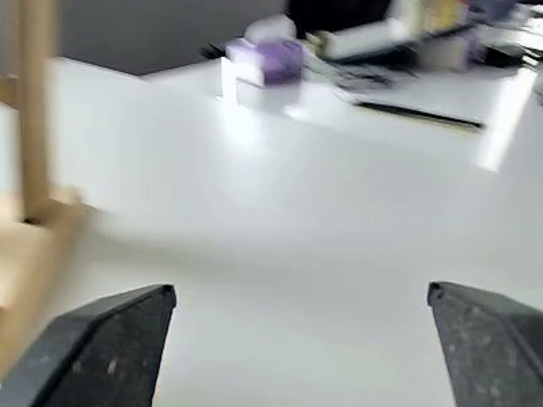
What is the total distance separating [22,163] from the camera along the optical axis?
0.990 ft

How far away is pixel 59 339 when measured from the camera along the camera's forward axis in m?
0.067

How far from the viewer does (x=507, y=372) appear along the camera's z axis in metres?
0.061

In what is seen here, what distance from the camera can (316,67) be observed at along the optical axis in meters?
0.773

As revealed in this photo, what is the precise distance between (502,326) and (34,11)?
0.995 feet

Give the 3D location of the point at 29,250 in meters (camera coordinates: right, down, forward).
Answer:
(-0.162, 0.033, 0.293)

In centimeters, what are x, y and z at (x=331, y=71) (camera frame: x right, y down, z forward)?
(10.6, -22.4, 74.8)

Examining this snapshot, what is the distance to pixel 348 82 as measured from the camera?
2.301 feet

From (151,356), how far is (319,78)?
0.679 m

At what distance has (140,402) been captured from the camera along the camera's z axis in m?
0.081

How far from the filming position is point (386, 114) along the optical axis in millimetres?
575

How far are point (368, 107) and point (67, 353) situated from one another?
0.579 metres

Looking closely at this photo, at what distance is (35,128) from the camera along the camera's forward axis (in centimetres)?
29.9

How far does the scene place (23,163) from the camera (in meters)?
0.302

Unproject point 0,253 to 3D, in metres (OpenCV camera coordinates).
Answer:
(-0.179, 0.035, 0.292)
